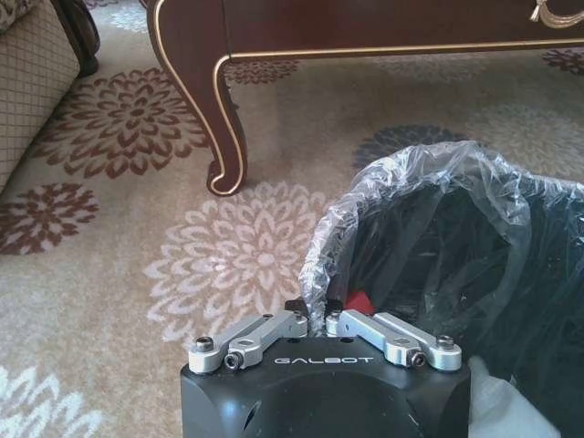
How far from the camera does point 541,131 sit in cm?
99.5

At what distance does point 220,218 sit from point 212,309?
22.1cm

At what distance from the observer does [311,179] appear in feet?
2.85

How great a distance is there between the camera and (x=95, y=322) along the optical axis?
2.040 feet

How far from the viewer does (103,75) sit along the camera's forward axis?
1.24 meters

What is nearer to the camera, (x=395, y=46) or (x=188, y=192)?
(x=395, y=46)

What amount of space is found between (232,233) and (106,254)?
10.03 inches

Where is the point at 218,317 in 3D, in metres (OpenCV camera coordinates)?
(-0.130, 0.162, 0.628)

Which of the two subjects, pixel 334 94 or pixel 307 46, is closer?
pixel 307 46

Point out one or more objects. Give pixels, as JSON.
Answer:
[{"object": "crinkled liner", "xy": [438, 187]}]

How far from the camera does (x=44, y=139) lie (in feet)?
3.23

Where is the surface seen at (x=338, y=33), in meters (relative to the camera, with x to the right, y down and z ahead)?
(0.074, -0.315, 0.587)

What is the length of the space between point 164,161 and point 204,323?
0.48 metres

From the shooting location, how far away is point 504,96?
3.696ft

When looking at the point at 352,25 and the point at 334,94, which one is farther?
the point at 334,94

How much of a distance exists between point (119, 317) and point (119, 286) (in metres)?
0.07

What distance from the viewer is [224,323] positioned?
619mm

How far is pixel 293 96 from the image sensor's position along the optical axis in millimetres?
1134
